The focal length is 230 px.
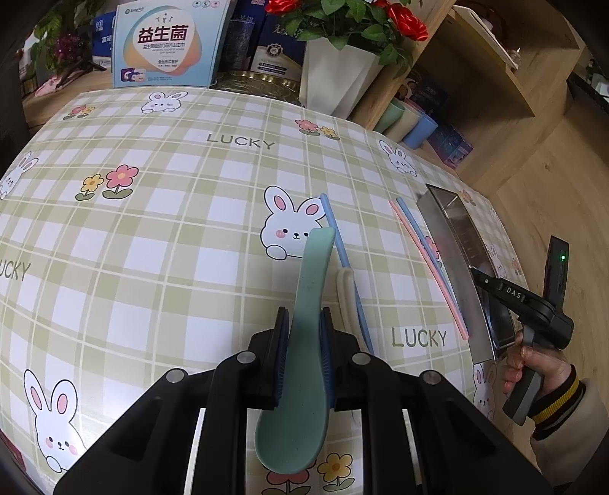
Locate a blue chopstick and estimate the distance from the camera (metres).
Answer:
(419, 232), 0.307 metres

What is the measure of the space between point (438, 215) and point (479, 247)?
0.101 m

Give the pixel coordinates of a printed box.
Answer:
[168, 42]

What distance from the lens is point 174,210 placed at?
19.8 centimetres

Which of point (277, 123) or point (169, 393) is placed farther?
point (277, 123)

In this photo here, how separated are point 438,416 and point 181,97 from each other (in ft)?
1.578

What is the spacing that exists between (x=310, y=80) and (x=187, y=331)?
0.476m

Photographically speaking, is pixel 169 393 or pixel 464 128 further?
pixel 464 128

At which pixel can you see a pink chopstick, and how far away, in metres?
(434, 271), 0.279 metres

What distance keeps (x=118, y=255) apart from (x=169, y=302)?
6.7 cm

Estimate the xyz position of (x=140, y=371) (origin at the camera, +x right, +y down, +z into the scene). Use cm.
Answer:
(-11.7, 8.5, 12.2)

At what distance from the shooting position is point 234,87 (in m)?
0.416

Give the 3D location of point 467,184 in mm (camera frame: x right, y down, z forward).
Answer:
(525, -220, 588)

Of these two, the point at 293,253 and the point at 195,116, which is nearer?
the point at 293,253

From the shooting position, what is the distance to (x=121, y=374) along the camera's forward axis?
11.5 centimetres

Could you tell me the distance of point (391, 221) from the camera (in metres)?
0.300

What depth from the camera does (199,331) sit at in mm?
156

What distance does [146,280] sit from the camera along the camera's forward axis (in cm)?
15.8

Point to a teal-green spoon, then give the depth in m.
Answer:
[306, 343], 0.110 m

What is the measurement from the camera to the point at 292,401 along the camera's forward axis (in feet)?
0.276

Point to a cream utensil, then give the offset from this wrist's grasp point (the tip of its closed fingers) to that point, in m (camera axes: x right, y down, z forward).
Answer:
[345, 293], offset (0.039, 0.003, 0.083)

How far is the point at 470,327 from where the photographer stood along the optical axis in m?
0.243
